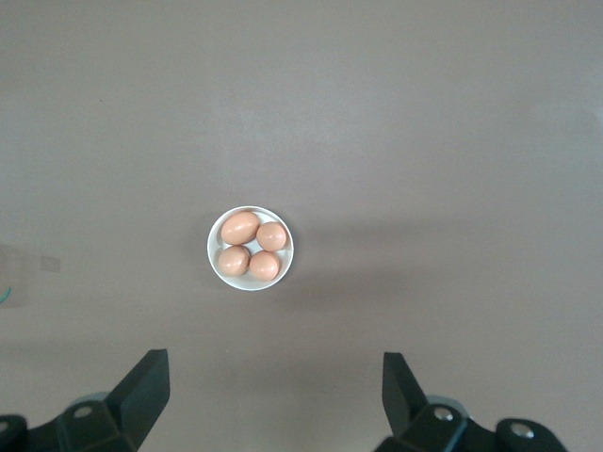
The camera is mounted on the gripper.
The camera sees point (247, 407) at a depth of 23 inches.
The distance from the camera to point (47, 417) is 23 inches.
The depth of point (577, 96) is 20 inches.
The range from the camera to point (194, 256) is 22 inches.
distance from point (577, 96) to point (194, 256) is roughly 24 inches
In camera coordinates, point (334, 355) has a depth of 22 inches.
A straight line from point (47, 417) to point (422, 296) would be 25 inches long.
